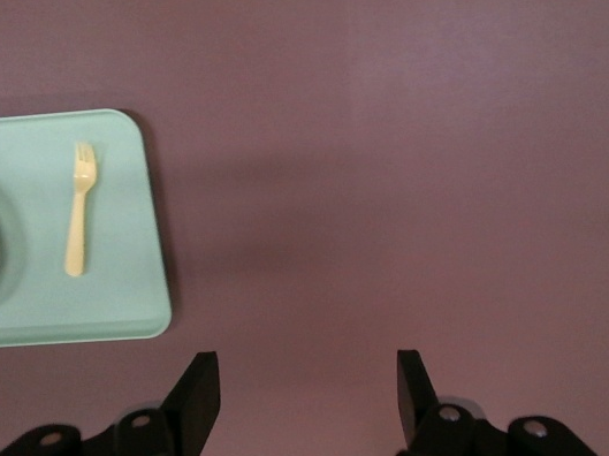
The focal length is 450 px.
Q: Tell me the sideways offset of the fork at 84,173 relative to the end effector. (Unit: millimeters) Digits only. Count right as positive.
A: -263
Q: How far ahead along the tool axis is the fork at 84,173 from the TCP in millimeters? Digits only.
A: 334
